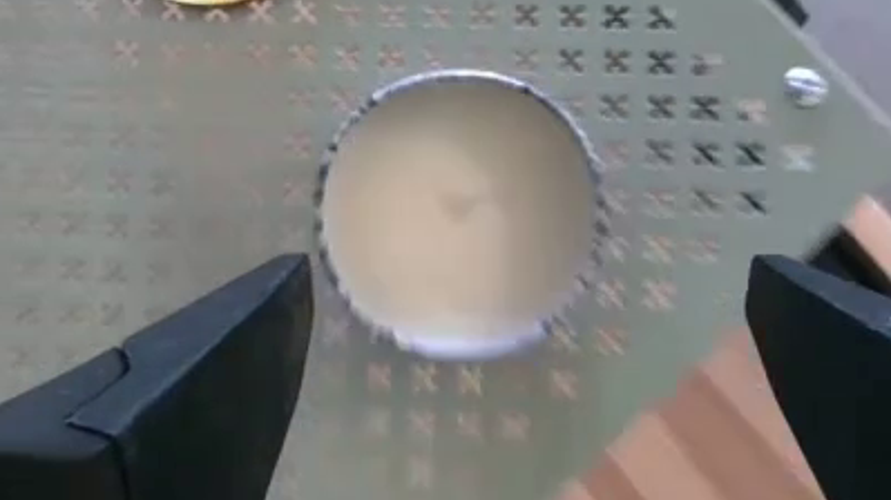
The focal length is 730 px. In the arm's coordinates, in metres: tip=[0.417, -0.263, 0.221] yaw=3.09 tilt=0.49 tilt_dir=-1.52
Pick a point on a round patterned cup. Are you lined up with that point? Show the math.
Round patterned cup: pixel (458, 193)
Where the gripper would land: (540, 272)
Offset right in the picture ≈ -0.018 m
Offset up in the picture ≈ 0.016 m
Picture right, in the arm's axes = (cos(yaw), sin(yaw)) = (cos(3.09), sin(3.09)) = (-0.999, 0.052)
Picture up, in the arm's axes = (-sin(yaw), cos(yaw)) = (-0.052, -0.999)
Move = offset right × picture right + offset up × picture up = -0.018 × (-0.999, 0.052) + 0.016 × (-0.052, -0.999) = (0.017, -0.017) m
Target = tip + move = (0.417, -0.263) + (0.017, -0.017) = (0.434, -0.280) m
Distance to move = √(0.017² + (-0.017)²) = 0.024 m
Lined up (within 0.02 m)? 0.024 ≥ 0.02, so no
